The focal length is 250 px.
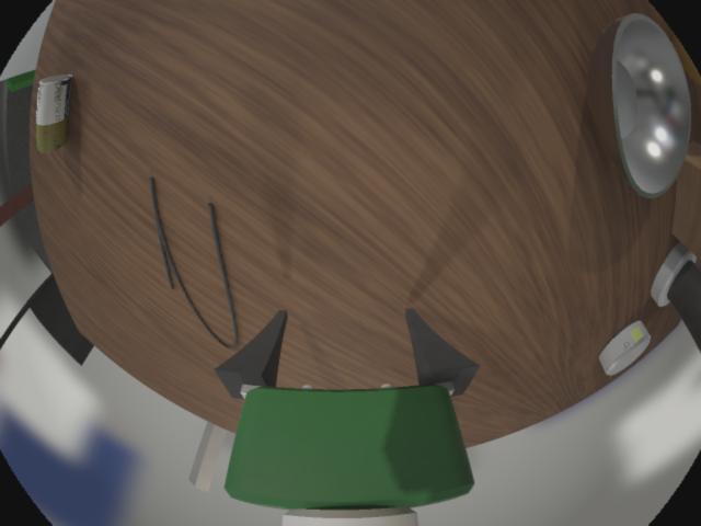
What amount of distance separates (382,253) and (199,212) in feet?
0.382

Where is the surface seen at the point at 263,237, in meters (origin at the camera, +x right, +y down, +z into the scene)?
(-0.052, -0.015, 0.141)

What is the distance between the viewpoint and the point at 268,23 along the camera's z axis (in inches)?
2.74

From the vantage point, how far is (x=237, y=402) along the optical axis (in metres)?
0.349

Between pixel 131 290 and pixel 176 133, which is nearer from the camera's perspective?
pixel 176 133

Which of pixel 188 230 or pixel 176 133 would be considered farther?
pixel 188 230

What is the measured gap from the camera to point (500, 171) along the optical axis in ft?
0.339

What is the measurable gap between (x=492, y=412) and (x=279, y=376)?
0.331m

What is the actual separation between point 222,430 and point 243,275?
158.3 centimetres

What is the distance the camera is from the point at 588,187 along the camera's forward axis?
0.096m

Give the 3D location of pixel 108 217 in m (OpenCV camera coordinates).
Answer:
(-0.213, -0.040, 0.141)

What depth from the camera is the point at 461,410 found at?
28.7cm

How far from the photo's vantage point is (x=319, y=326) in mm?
185

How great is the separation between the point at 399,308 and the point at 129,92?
23.5 centimetres

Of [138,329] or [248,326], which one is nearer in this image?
[248,326]

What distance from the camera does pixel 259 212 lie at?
13.1cm

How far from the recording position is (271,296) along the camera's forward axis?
171 mm
